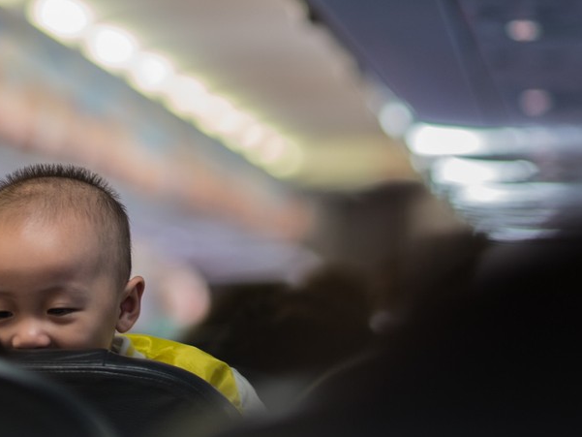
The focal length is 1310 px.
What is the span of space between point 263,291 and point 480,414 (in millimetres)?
3035

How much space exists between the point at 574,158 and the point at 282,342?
845cm

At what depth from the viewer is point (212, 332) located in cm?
334

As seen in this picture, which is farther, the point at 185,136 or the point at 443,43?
the point at 185,136

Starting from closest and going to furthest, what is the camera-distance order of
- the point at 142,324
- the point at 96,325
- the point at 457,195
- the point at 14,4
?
the point at 96,325, the point at 14,4, the point at 457,195, the point at 142,324

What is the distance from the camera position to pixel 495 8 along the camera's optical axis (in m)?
5.70

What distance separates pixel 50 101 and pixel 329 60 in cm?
341

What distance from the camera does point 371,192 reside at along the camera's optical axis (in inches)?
883

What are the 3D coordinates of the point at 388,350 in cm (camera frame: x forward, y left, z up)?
(75, -6, -8)

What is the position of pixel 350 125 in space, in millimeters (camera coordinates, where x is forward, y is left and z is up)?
(15651, -699, 1104)

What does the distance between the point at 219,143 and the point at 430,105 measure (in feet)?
18.7

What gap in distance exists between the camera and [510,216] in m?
16.2

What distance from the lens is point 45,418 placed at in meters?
0.82

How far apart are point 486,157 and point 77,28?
13.4 ft

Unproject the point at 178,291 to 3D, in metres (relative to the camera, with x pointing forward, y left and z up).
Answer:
(18.51, 1.59, -1.03)

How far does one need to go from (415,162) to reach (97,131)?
3.28 m

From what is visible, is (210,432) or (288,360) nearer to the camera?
(210,432)

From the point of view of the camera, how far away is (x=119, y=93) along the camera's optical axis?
10.9 m

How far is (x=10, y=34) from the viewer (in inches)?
340

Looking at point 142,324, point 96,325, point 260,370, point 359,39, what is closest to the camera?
point 96,325

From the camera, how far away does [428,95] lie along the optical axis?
8343mm

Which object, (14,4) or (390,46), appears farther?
(14,4)

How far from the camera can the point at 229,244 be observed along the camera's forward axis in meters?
18.2
